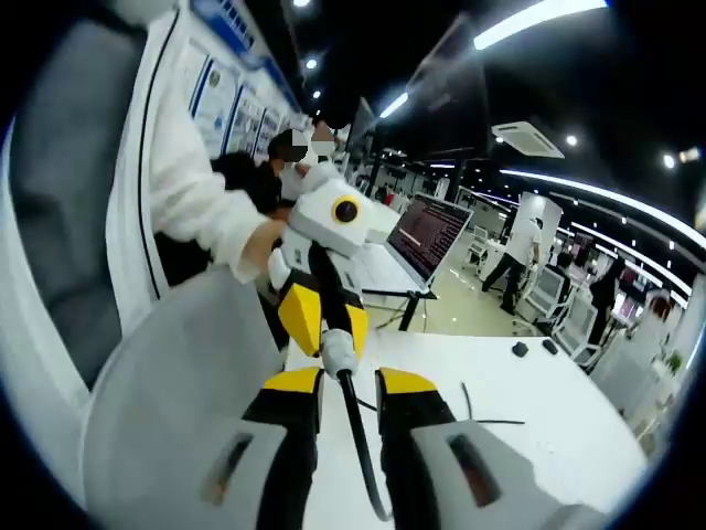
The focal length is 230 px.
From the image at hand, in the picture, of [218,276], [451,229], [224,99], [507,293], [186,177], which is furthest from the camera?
[507,293]

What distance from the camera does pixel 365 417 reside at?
1.210ft

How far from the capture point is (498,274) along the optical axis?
3.280 m

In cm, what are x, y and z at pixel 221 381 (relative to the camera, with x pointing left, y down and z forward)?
(18.3, 16.1, 25.8)

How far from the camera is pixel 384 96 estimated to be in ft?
10.660

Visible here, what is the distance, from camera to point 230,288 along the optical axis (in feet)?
1.085

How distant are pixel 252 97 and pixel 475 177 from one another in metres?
5.041

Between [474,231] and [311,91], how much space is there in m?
4.321

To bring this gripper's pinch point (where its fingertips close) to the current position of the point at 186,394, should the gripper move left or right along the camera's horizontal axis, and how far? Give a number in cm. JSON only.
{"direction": "left", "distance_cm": 19.8}

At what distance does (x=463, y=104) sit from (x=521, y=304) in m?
3.479

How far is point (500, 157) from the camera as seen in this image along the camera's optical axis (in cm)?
383.3

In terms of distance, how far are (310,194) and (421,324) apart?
2.241 m

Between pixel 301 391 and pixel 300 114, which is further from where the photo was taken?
pixel 300 114

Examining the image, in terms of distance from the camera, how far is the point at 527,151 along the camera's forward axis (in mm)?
2529

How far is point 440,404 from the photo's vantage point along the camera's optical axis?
0.230 feet

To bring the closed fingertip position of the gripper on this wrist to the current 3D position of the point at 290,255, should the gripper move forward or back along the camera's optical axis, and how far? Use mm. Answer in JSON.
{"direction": "forward", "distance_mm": 59}

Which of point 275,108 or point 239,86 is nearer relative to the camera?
point 239,86

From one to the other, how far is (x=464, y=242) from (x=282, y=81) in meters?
5.281

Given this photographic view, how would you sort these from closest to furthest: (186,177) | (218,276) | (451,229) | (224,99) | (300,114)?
1. (186,177)
2. (218,276)
3. (451,229)
4. (224,99)
5. (300,114)

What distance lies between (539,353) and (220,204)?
1.115 meters

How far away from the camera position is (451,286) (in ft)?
11.137

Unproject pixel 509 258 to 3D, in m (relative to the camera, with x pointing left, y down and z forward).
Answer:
(-2.453, -0.116, 3.046)

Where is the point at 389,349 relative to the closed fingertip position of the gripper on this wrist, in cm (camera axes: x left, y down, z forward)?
(-9.5, 15.7, 45.4)

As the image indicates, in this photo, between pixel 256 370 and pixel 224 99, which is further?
pixel 224 99

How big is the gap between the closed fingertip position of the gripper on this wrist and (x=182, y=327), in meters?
0.227

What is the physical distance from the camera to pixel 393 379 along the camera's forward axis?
0.307 feet

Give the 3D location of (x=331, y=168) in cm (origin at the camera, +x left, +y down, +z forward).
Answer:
(2.2, -10.2, 22.8)
